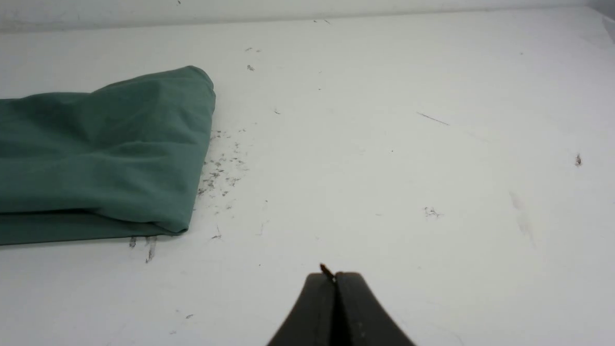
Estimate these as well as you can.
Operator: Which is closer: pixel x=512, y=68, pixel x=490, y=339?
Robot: pixel x=490, y=339
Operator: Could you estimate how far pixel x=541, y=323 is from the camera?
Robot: 27.8cm
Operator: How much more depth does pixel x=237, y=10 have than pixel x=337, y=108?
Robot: 26.6cm
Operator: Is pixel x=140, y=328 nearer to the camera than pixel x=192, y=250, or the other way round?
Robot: pixel x=140, y=328
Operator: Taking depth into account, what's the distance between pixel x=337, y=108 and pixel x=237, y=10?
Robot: 36.1cm
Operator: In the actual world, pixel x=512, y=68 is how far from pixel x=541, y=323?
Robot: 39.3cm
